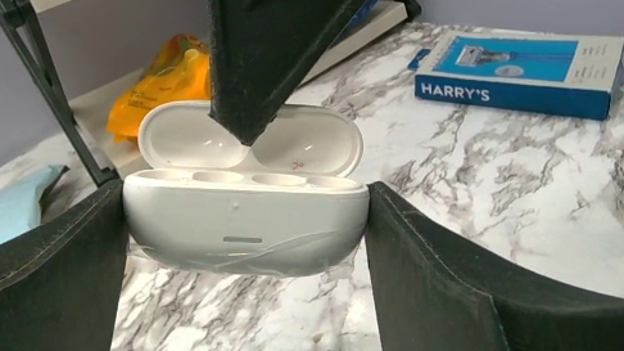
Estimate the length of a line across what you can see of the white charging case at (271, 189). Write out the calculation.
Actual span ≈ 6.3 cm
Edge pixels: (125, 184), (367, 193)
Span in the image = sqrt((367 - 125)^2 + (193 - 184)^2) = 242 px
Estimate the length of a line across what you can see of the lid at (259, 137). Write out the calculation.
Actual span ≈ 6.6 cm
Edge pixels: (139, 132), (362, 142)
Span in the image = sqrt((362 - 139)^2 + (142 - 132)^2) = 223 px
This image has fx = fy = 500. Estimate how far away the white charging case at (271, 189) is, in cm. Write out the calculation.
Distance from the camera = focal length * actual span / span in the image = 500 * 6.3 / 242 = 13.0 cm
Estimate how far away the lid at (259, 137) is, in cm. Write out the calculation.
Distance from the camera = focal length * actual span / span in the image = 500 * 6.6 / 223 = 14.8 cm
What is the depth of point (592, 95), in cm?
46.9
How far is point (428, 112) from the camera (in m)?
0.556
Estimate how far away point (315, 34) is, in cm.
13.5
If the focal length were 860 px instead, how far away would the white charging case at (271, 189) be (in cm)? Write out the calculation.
Distance from the camera = focal length * actual span / span in the image = 860 * 6.3 / 242 = 22.4 cm
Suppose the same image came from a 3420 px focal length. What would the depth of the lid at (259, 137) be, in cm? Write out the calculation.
Distance from the camera = focal length * actual span / span in the image = 3420 * 6.6 / 223 = 101.2 cm
